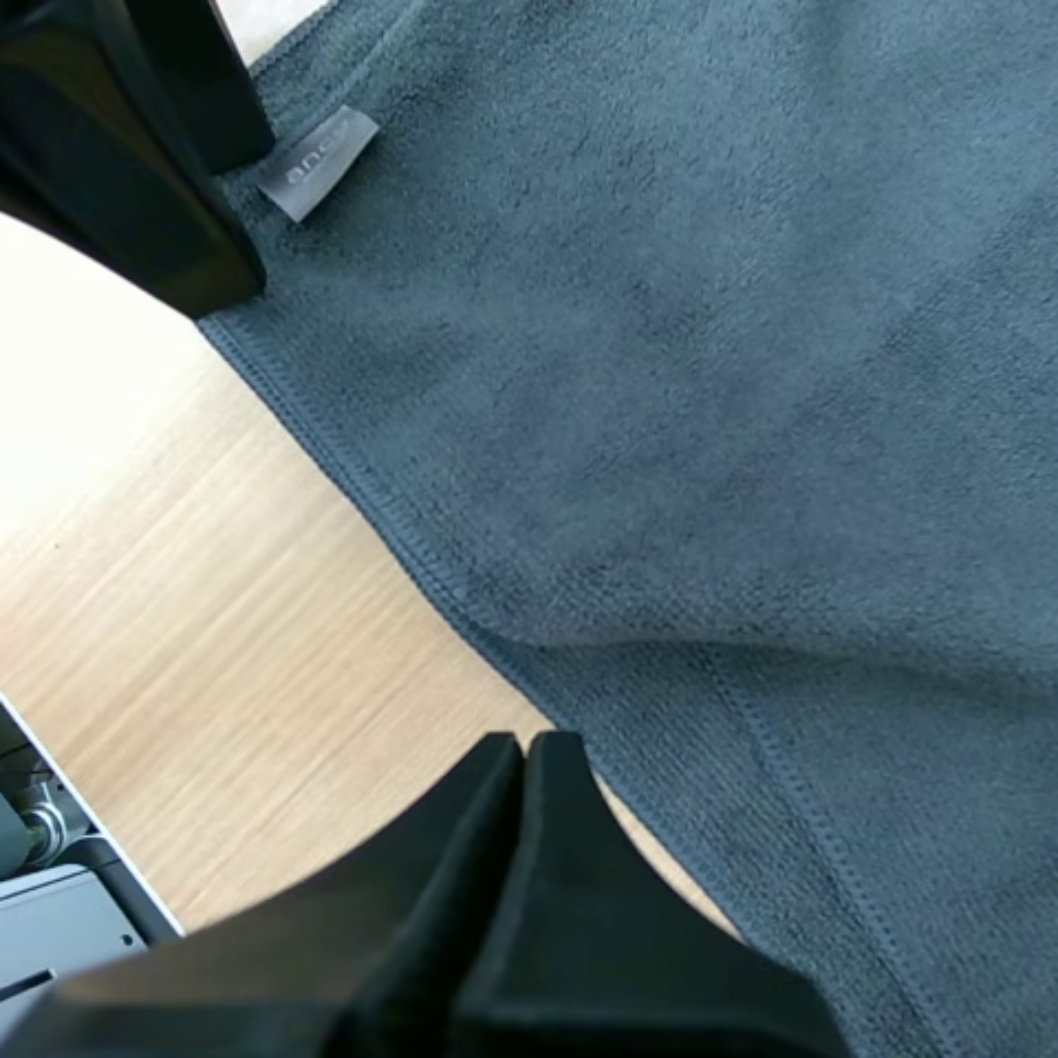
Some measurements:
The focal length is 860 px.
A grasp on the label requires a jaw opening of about 1.5 cm.
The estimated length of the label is 3.2 cm.
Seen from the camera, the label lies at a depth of 22.2 cm.
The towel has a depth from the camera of 20.5 cm.
